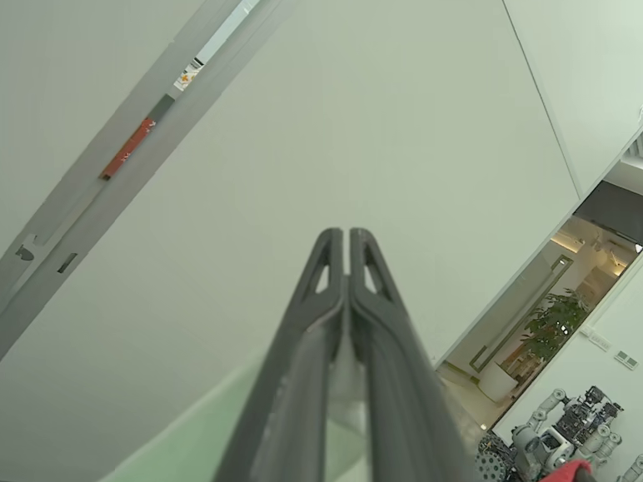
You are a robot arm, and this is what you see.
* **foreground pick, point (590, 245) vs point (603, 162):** Point (603, 162)
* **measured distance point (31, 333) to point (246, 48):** 0.50 metres
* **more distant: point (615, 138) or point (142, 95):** Point (615, 138)
